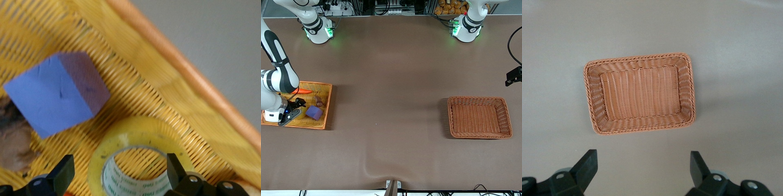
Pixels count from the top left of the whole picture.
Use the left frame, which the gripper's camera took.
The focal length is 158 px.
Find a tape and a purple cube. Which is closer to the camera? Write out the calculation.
Tape: at (139, 160), depth ≈ 20.5 cm
Purple cube: at (53, 96), depth ≈ 13.0 cm
Depths: 13.0 < 20.5
Answer: purple cube
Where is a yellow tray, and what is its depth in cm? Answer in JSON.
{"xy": [171, 86], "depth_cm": 14.6}
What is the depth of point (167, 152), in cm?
14.5
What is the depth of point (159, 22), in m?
0.17
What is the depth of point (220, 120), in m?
0.13
